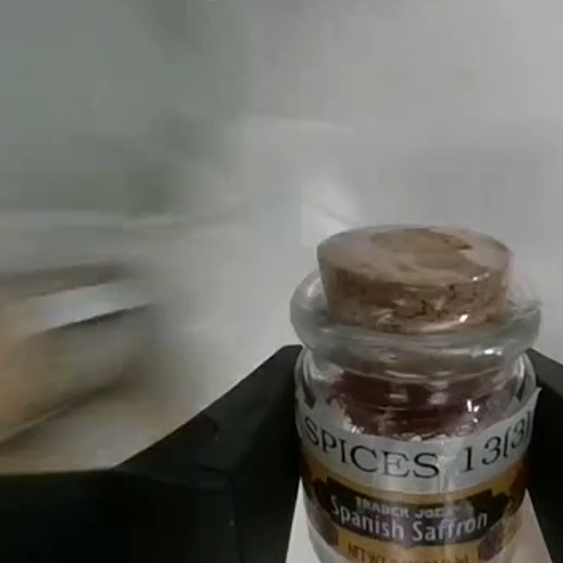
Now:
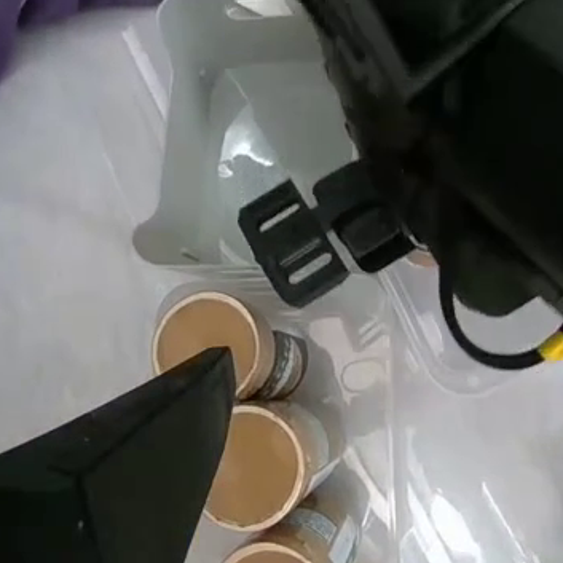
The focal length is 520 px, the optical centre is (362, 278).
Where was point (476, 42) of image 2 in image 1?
moved
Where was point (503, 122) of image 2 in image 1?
moved
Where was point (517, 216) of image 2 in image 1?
moved
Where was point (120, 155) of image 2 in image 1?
out of view
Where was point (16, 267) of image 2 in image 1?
out of view
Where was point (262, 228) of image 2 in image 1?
moved
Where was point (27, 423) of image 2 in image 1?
out of view
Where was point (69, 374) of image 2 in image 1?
out of view
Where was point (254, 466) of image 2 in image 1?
out of view
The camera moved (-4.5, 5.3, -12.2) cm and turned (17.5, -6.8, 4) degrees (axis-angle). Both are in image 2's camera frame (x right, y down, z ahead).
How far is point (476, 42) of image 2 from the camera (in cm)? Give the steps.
In image 1: it moved, so can't triangulate
Estimated depth ≈ 10.1 cm
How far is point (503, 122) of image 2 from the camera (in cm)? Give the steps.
In image 1: it moved, so can't triangulate
Estimated depth ≈ 11.2 cm
